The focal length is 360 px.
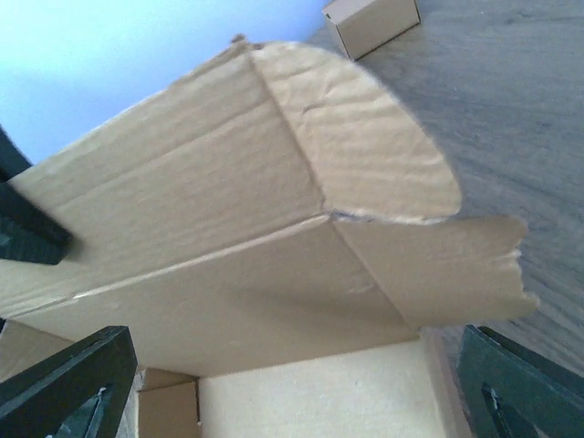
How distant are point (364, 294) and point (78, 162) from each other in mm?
106

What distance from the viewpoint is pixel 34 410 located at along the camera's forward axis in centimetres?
6.4

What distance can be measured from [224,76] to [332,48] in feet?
1.97

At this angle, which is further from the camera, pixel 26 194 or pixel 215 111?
pixel 26 194

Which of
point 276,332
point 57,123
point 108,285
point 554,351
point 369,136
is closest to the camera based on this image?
point 369,136

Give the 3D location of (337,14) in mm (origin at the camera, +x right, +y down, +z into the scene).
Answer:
(69, -303, 522)

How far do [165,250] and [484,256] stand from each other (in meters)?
0.10

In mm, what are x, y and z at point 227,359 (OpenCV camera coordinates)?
(-39, 87, 220)

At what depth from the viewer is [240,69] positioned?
73 mm

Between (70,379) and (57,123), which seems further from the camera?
(57,123)

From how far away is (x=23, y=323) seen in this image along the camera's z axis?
177mm

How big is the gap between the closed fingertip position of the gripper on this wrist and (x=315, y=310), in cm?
5.9

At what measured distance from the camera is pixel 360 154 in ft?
0.25

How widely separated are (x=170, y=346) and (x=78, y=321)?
4.9 centimetres

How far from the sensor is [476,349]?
0.09 m

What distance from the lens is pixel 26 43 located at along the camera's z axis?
538 mm

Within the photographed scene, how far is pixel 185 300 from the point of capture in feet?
0.47

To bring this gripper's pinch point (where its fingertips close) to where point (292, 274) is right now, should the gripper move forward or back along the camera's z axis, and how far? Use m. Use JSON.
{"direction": "forward", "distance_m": 0.030}

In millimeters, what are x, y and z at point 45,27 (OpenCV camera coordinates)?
(-377, -294, 542)

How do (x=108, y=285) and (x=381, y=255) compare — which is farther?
(x=108, y=285)

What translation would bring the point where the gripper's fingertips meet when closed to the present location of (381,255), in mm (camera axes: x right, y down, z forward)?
(27, -23, 17)

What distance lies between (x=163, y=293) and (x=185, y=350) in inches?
3.20

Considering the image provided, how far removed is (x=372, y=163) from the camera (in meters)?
0.07

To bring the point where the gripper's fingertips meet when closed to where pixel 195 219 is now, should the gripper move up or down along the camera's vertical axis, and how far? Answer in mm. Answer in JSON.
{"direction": "up", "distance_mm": 34}

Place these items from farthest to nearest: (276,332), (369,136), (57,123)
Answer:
(57,123) → (276,332) → (369,136)

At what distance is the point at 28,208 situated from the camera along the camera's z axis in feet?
0.36
